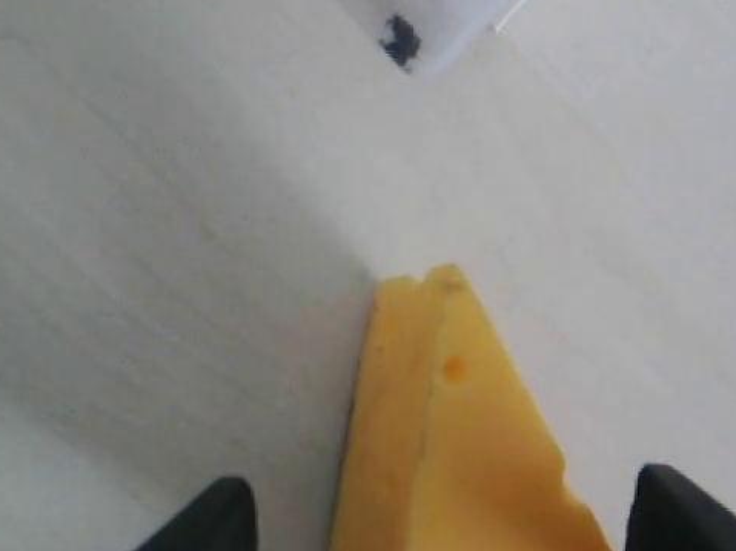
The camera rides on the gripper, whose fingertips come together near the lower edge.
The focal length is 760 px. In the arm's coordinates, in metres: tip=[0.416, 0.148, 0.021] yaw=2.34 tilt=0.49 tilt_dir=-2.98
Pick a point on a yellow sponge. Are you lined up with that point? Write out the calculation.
Yellow sponge: at (463, 496)
Spot straight below the gripper: (440, 525)
Gap right in the image ≈ 0.000 m
Gap up in the image ≈ 0.007 m
Image right, in the arm's axes = (cos(yaw), sin(yaw)) = (cos(2.34), sin(2.34)) = (-0.696, 0.718)
Image up, in the arm's axes = (-sin(yaw), cos(yaw)) = (-0.718, -0.696)
Move = gap right · image right + gap up · image up = 0.000 · (-0.696, 0.718) + 0.007 · (-0.718, -0.696) = (-0.005, -0.005) m
Target = tip + move = (0.416, 0.148) + (-0.005, -0.005) = (0.411, 0.143) m
Length of the move = √((-0.005)² + (-0.005)²) = 0.007 m
Lined up (within 0.02 m)? 0.007 < 0.02, so yes
